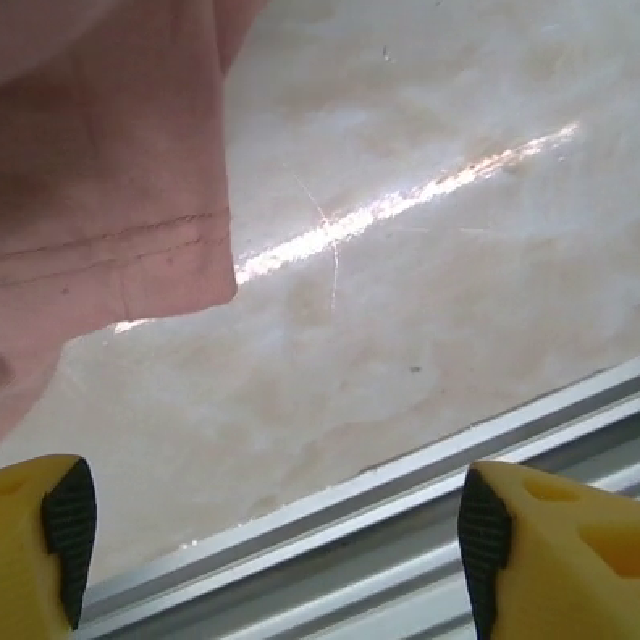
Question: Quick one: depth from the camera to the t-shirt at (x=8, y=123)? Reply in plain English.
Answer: It's roughly 13.3 centimeters from the lens.

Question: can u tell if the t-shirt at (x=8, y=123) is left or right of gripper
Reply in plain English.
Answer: Going by the photo, left.

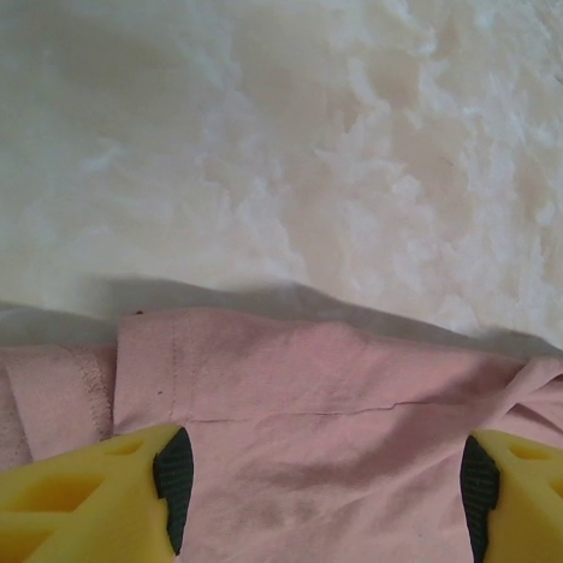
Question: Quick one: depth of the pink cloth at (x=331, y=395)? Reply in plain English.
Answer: It's roughly 20.0 centimeters from the lens.

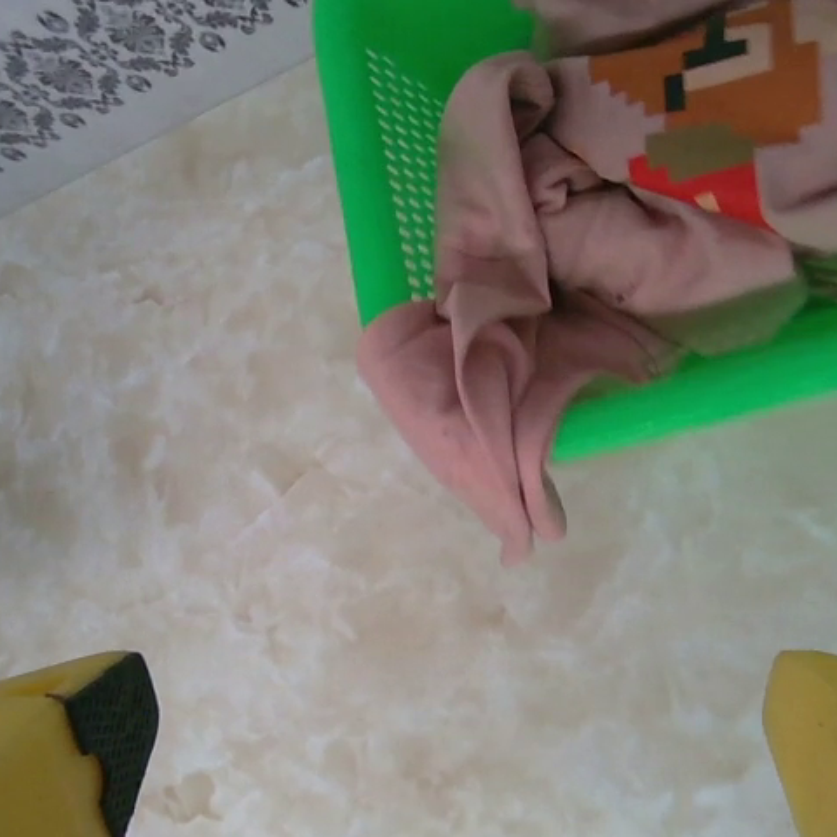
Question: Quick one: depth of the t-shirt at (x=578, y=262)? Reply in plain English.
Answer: It's roughly 26.7 centimeters from the lens.

